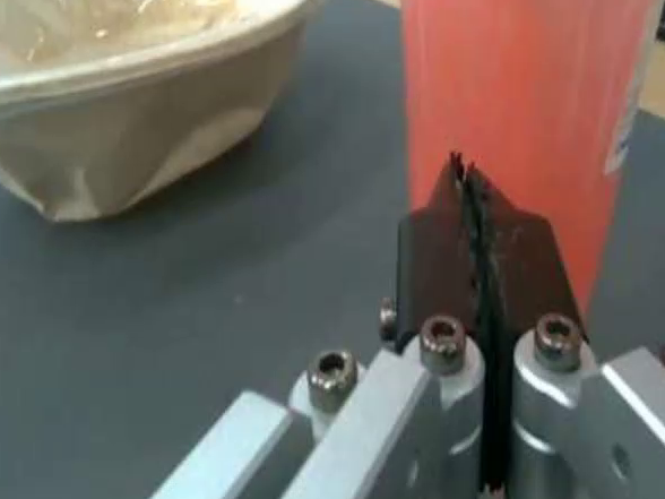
Q1. What's the distance to pixel [596, 148] from the camera position? [cm] Round it.
A1. Approx. 13cm.

Q2. I want to know how far pixel [352, 191] is from the camera. [cm] Round it.
A2. Approx. 28cm.

Q3. Depth estimate for pixel [571, 86], please. [cm] Round it.
A3. Approx. 12cm.

Q4. What's the camera depth reading for pixel [26, 295]? [cm] Round it.
A4. Approx. 25cm.

Q5. Measure how far pixel [300, 265] and pixel [571, 86] are from each other. [cm] Round it.
A5. Approx. 15cm.

